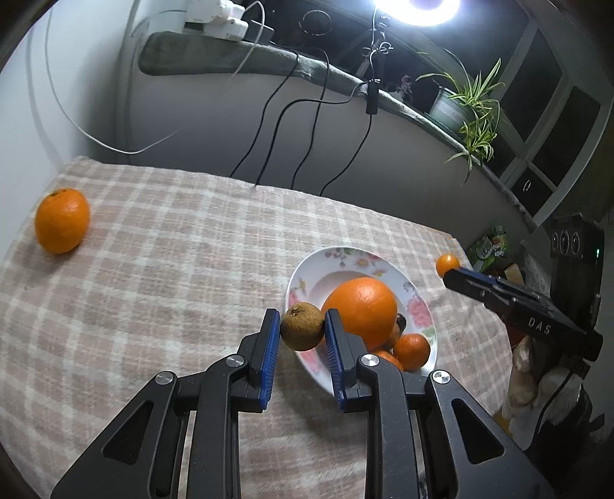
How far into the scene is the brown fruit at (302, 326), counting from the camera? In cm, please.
I'd say 11.8 cm.
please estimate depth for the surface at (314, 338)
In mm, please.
118 mm, roughly.
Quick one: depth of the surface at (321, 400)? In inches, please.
It's roughly 6.9 in from the lens.
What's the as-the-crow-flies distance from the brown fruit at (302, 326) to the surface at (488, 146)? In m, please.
Approximately 0.499 m.
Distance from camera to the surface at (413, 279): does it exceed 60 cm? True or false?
False
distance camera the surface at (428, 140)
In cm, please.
I'd say 44.1 cm.
